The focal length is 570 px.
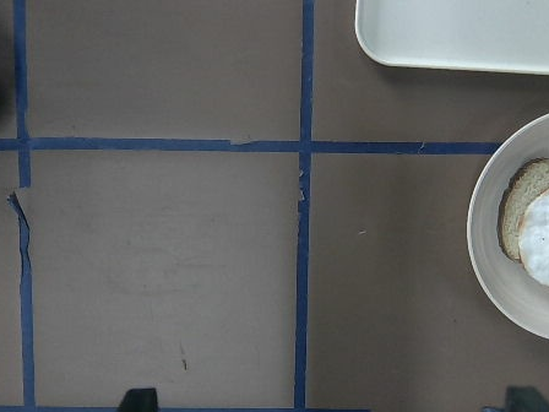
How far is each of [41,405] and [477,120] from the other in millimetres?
465

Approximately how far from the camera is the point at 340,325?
509 millimetres

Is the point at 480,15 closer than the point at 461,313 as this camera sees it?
Yes

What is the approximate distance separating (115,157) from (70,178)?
0.144 ft

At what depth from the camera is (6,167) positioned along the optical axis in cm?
49.7

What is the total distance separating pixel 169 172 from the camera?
49.5 cm

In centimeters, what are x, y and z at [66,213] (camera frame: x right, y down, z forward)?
(-18.2, 0.7, 50.1)

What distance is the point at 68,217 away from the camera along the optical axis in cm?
50.1

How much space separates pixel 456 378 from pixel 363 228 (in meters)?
0.162

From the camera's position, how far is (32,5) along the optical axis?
481mm

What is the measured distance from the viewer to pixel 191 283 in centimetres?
50.6

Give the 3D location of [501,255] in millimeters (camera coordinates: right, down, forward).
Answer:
(198, 43, 492)

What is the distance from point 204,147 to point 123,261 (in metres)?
0.124

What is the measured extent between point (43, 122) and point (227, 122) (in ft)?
0.521

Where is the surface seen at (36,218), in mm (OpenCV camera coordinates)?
(-209, 11, 502)

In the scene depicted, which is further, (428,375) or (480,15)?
(428,375)

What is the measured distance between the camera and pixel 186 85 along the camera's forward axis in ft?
1.597

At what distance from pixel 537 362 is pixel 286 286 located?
23.7cm

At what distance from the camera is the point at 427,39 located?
1.568ft

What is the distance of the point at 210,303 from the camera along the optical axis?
0.508m
